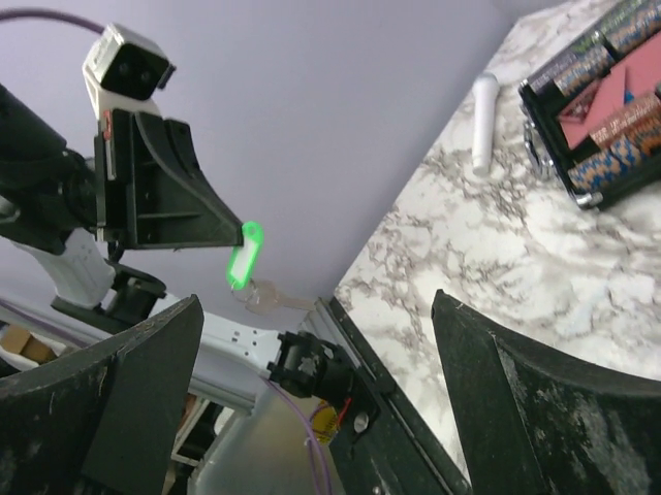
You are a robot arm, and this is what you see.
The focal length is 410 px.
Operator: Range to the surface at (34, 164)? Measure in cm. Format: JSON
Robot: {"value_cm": 29.8}
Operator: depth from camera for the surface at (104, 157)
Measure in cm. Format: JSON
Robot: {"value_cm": 28.3}
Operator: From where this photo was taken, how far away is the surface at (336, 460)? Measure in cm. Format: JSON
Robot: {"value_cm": 60.8}
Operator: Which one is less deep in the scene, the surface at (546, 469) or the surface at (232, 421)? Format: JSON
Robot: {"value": "surface at (546, 469)"}
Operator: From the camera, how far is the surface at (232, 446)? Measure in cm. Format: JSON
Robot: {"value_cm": 92.6}
